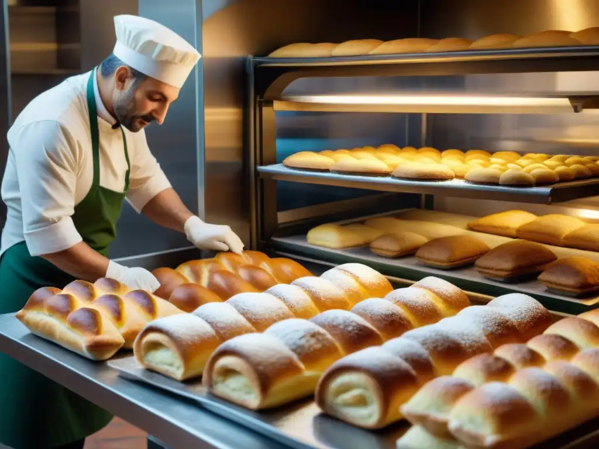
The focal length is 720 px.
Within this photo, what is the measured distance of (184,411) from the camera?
4.88 ft

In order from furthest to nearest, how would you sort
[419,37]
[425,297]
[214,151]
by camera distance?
[419,37], [214,151], [425,297]

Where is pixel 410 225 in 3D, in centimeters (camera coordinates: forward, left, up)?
(292, -45, 0)

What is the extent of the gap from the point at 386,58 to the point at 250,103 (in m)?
0.73

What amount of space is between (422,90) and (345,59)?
33cm

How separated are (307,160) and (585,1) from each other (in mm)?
1253

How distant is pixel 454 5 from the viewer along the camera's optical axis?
3.28 m

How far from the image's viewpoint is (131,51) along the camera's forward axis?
235cm

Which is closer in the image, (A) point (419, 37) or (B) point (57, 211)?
(B) point (57, 211)

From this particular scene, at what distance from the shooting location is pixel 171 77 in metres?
2.38

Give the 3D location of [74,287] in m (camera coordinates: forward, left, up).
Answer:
(1.97, 0.61, -0.17)

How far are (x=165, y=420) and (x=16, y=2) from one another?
3.11 metres

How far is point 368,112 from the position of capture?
343 cm

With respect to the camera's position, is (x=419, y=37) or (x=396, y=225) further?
(x=419, y=37)

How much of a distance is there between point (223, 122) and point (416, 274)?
992mm

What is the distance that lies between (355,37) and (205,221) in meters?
1.15

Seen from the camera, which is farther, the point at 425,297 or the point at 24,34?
the point at 24,34

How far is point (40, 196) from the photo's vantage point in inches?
88.9

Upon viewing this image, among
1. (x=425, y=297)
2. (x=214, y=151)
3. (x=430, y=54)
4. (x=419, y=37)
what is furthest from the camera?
(x=419, y=37)

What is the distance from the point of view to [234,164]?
291 centimetres

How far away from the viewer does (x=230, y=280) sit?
7.16ft

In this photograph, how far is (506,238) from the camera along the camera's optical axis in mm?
2699

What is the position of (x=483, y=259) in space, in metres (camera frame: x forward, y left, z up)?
(2.30, -0.59, -0.11)
